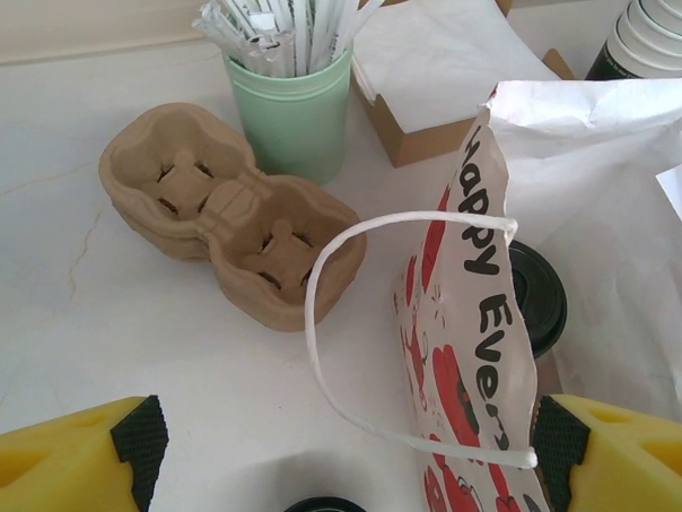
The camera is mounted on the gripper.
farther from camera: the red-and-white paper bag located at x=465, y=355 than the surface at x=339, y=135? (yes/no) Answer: No.
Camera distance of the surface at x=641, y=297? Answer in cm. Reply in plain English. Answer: Along the camera's viewing axis, the surface at x=641, y=297 is 26.0 centimetres out.
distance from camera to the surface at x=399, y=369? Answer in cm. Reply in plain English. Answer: From where the picture was taken, the surface at x=399, y=369 is about 39.5 centimetres away.
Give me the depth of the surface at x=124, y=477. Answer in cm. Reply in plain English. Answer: From the viewpoint of this photo, the surface at x=124, y=477 is 7.9 centimetres away.
